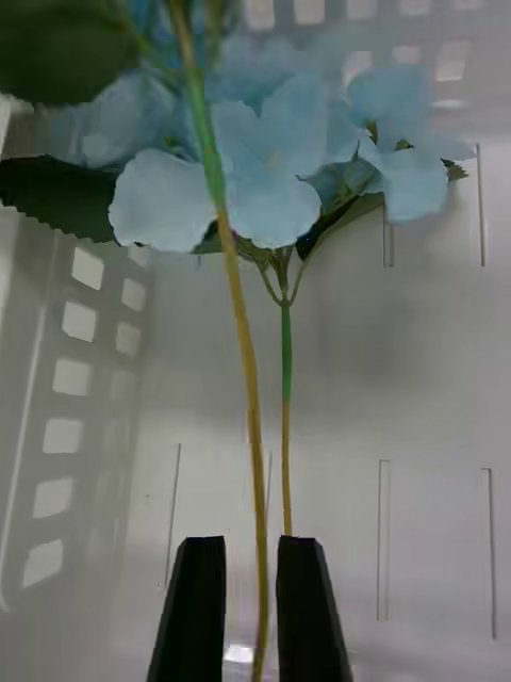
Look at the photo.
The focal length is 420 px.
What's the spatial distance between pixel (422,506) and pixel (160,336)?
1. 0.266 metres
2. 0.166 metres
2
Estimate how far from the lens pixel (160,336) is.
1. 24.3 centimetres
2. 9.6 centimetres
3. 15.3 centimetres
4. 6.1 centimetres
1
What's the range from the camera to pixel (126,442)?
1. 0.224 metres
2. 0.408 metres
1
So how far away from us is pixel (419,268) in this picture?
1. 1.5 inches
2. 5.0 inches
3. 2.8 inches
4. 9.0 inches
4
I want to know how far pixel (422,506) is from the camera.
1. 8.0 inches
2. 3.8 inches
1
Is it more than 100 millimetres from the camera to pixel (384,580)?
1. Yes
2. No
1
